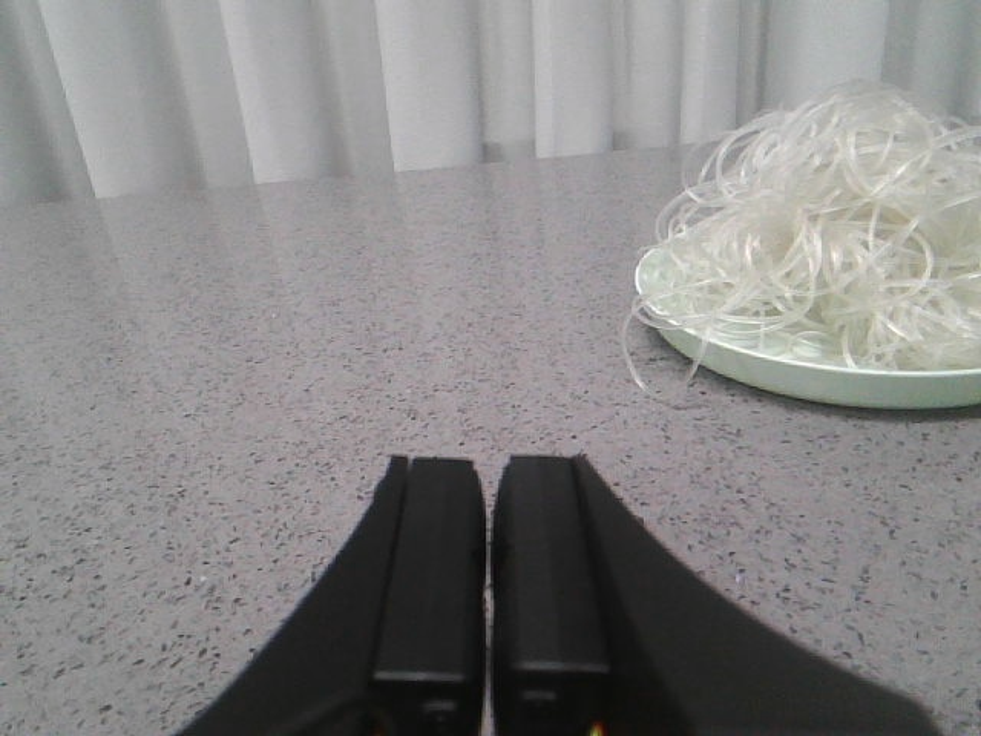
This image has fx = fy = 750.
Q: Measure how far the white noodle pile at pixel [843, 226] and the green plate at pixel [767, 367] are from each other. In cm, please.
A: 6.8cm
